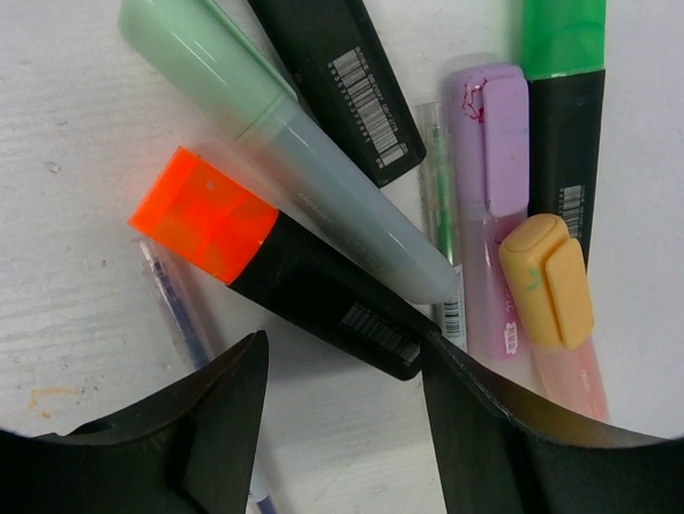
distant one of the surface at (9, 54), the surface at (383, 442): The surface at (383, 442)
the surface at (53, 110) observed depth: 12.1 cm
d(the surface at (383, 442), the surface at (150, 322)): 9.9 cm
